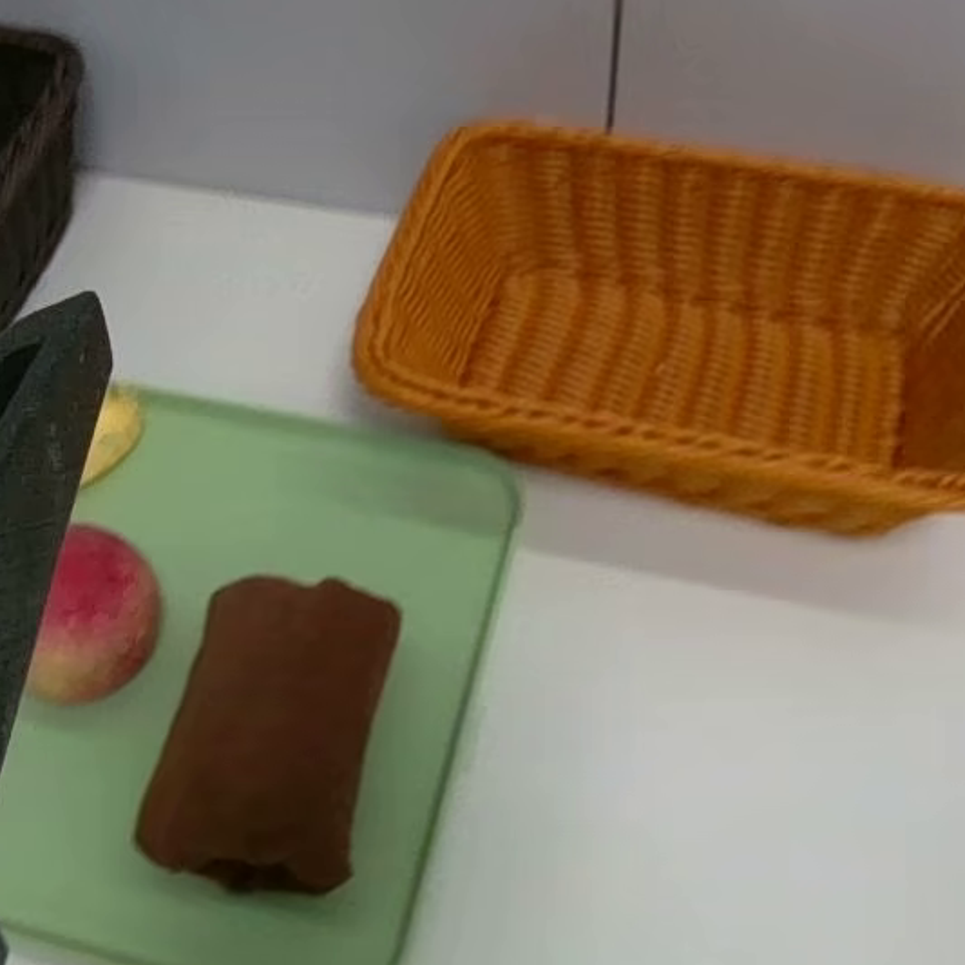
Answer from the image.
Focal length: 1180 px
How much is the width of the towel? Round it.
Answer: approximately 3 inches
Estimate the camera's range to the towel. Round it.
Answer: approximately 18 inches
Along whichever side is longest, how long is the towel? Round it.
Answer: approximately 5 inches
